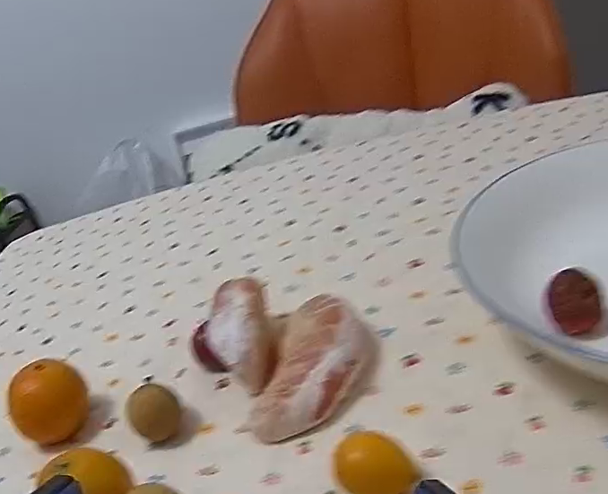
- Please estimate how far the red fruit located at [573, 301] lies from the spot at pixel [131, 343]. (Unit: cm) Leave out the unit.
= 23.8
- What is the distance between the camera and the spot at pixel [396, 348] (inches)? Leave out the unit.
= 11.6
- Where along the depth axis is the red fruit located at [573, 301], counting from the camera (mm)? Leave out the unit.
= 250
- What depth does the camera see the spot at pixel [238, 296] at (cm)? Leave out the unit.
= 30.3
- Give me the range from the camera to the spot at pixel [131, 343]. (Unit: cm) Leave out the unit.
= 36.6
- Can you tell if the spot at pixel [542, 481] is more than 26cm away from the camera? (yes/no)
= no
